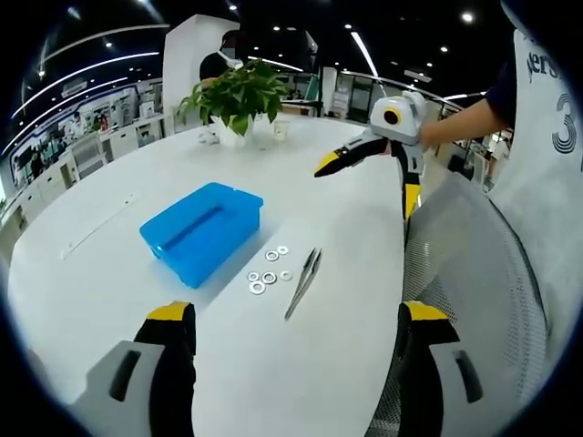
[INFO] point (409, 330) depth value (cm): 7
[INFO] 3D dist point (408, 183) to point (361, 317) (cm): 20
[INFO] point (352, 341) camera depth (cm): 18
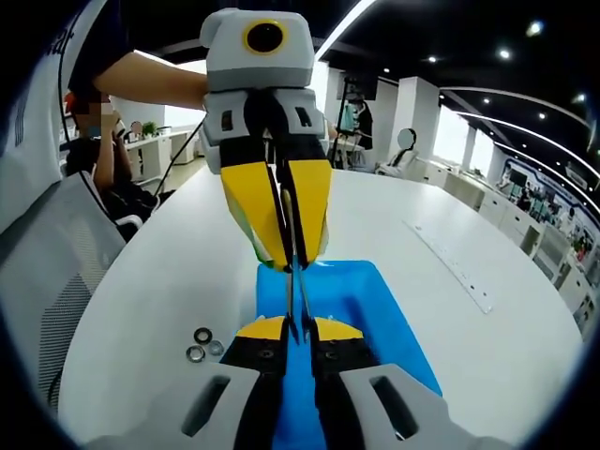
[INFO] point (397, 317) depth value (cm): 15
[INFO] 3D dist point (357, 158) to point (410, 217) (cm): 206
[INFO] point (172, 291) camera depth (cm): 19
